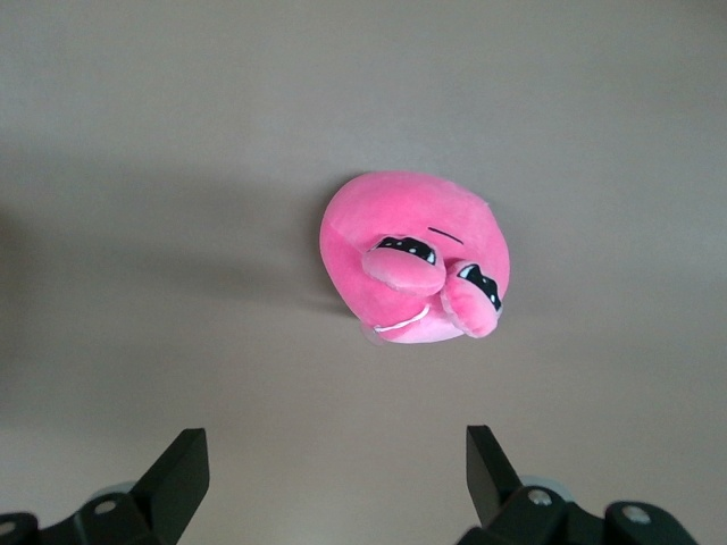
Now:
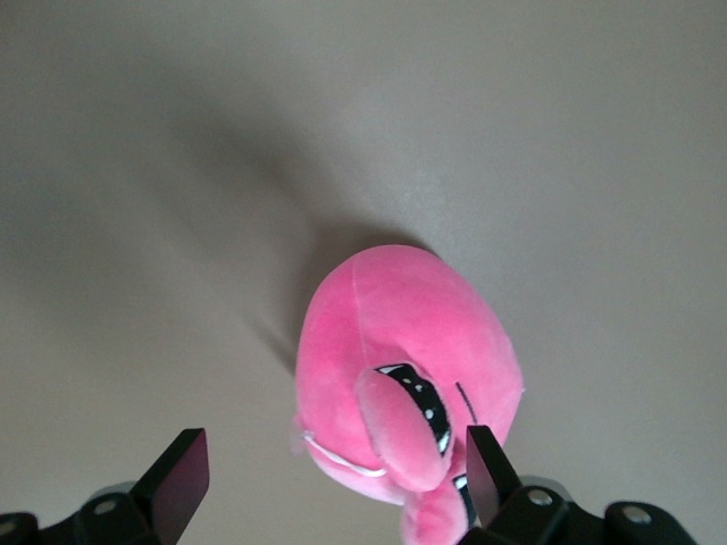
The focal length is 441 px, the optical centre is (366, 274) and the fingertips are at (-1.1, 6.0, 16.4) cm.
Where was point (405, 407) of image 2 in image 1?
[391, 254]
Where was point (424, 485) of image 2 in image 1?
[431, 284]
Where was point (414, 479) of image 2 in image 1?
[421, 284]
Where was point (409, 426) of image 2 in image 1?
[398, 260]
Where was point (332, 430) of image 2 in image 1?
[384, 312]
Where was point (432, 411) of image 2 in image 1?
[414, 248]
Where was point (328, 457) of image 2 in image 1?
[395, 328]
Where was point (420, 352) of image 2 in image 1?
[392, 227]
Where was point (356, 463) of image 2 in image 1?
[410, 318]
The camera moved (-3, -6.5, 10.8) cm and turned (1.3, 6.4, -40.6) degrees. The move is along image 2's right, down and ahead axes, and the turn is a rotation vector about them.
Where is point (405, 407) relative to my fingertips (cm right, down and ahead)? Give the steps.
Match in image 1: (391, 254)
Lens distortion: small
Without the rotation = (391, 254) rotated by (-1.3, -6.4, 40.6) degrees = (349, 268)
Shift in y = 268 - 407 = -139 px
Pixels from centre = 268 - 274 = -6 px
Depth = (focal length * move down - pixels from centre * move ahead) / shift = (441 * (-6.5) - (-6) * 10.8) / (-139) = (-2866.5 - (-64.8)) / (-139) = -2801.7 / (-139) = 20.2 cm
Right of the camera = (x - centre x) * depth / focal length = (405 - 366) * 20.2 / 441 = 1.8 cm
Down from the camera = (y - centre y) * depth / focal length = (407 - 274) * 20.2 / 441 = 6.1 cm
From the fingertips = (right, down, depth) - fingertips = (1.8, 6.1, 20.2) - (-1.1, 6.0, 16.4) = (2.9, 0.1, 3.8) cm
Would closing now pinch that exact spot? no
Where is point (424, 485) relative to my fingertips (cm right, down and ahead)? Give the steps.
Match in image 1: (431, 284)
Lens distortion: small
Without the rotation = (431, 284) rotated by (-1.3, -6.4, 40.6) degrees = (360, 316)
Shift in y = 316 - 485 = -169 px
Pixels from centre = 316 - 274 = 42 px
Depth = (focal length * move down - pixels from centre * move ahead) / shift = (441 * (-6.5) - 42 * 10.8) / (-169) = (-2866.5 - 453.6) / (-169) = -3320.1 / (-169) = 19.6 cm
Right of the camera = (x - centre x) * depth / focal length = (424 - 366) * 19.6 / 441 = 2.6 cm
Down from the camera = (y - centre y) * depth / focal length = (485 - 274) * 19.6 / 441 = 9.4 cm
From the fingertips = (right, down, depth) - fingertips = (2.6, 9.4, 19.6) - (-1.1, 6.0, 16.4) = (3.7, 3.4, 3.2) cm
Would closing now pinch that exact spot? no
